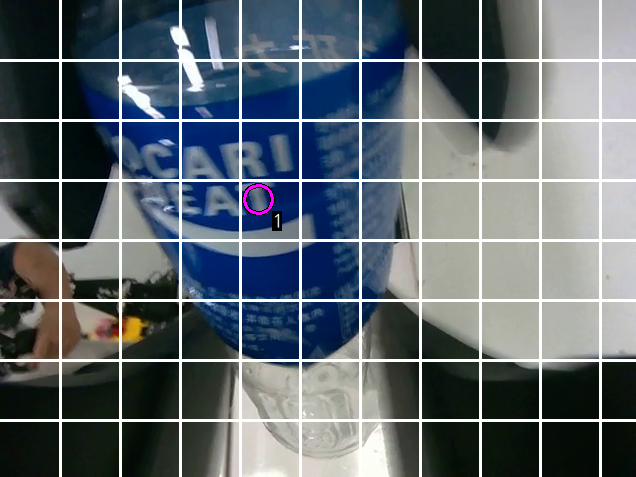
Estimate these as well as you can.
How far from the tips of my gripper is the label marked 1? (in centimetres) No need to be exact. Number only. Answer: 9
